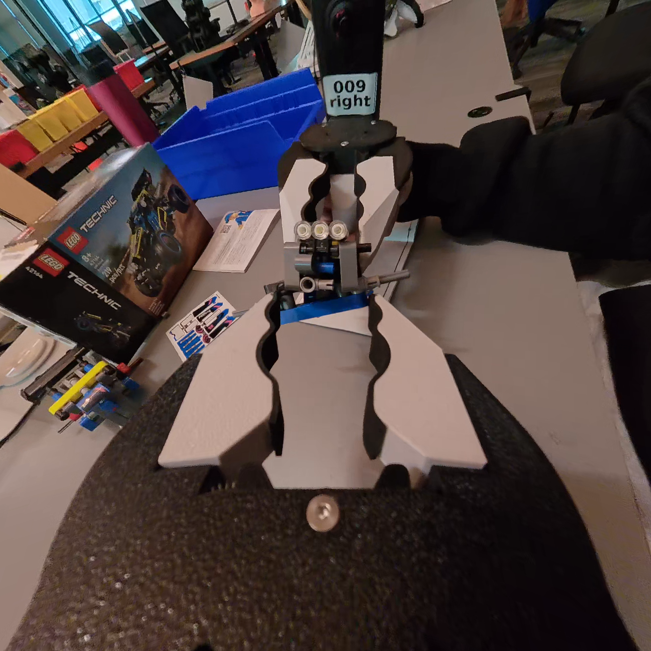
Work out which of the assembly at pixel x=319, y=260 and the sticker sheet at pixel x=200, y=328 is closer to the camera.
It looks like the assembly is nearer.
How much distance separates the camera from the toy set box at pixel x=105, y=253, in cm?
It's 30.7 centimetres away.
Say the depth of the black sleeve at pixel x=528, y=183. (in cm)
23.8 centimetres, roughly.
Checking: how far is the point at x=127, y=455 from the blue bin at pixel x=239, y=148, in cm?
Somewhere around 50.3 centimetres.
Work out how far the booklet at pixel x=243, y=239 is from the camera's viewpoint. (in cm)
41.7 centimetres, roughly.
